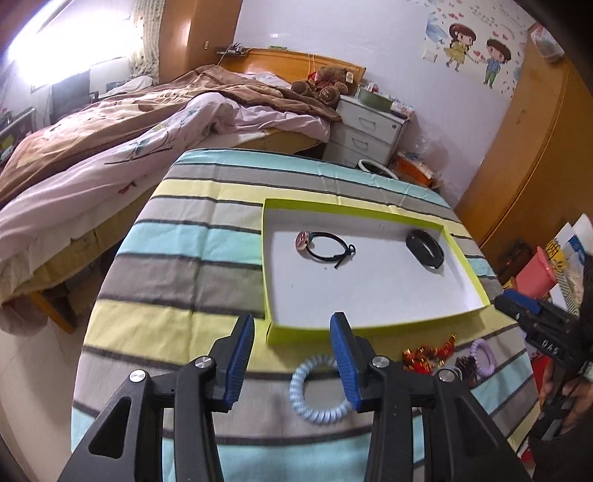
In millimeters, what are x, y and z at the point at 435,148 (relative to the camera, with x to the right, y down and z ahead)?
(1023, -806, 1276)

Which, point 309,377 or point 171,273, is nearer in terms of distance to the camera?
point 309,377

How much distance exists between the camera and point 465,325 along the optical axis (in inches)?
8.75

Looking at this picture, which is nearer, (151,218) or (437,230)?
(151,218)

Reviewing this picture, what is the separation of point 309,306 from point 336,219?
4.89 inches

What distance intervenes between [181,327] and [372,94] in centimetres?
137.4

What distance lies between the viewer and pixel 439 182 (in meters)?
1.347

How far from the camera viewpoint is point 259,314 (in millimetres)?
185

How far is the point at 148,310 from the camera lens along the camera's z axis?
6.13 inches

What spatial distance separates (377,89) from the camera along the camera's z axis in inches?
49.27

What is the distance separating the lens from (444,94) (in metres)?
1.008

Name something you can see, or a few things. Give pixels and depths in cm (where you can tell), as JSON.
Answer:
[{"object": "purple spiral hair tie", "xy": [483, 356]}, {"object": "round charm", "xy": [326, 246], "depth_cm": 25.6}, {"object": "wooden wardrobe", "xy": [530, 148]}, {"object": "bed", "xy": [111, 140]}, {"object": "pale blue spiral hair tie", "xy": [319, 388]}, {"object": "table", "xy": [178, 259], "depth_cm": 19.7}]

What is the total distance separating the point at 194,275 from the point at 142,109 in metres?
1.156

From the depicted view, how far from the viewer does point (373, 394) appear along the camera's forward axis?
0.063m

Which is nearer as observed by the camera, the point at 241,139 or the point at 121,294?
the point at 121,294

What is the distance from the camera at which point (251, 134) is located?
796mm

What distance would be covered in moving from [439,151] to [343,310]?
1691mm

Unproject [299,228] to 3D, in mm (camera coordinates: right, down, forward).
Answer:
(6, -36, 266)
